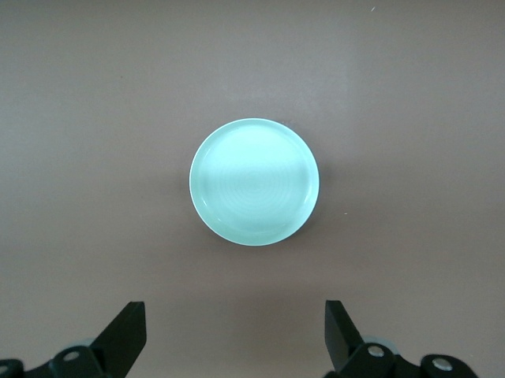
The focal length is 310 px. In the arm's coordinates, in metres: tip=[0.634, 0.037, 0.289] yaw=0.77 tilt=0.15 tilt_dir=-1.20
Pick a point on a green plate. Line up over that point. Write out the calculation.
Green plate: at (255, 176)
Going straight down, the gripper lands at: (259, 190)
Offset right in the picture: about -0.005 m
Offset up in the picture: about 0.020 m
Picture right, in the arm's axes = (cos(yaw), sin(yaw)) = (cos(0.77), sin(0.77)) = (0.718, 0.696)
Picture up, in the arm's axes = (-sin(yaw), cos(yaw)) = (-0.696, 0.718)
Move = offset right * picture right + offset up * picture up = -0.005 * (0.718, 0.696) + 0.020 * (-0.696, 0.718) = (-0.018, 0.011) m
New position = tip + move = (0.634, 0.037) + (-0.018, 0.011) = (0.616, 0.048) m
Length of the move = sqrt((-0.018)^2 + 0.011^2) = 0.021 m
Lined up already (within 0.02 m)? 0.021 >= 0.02, so no
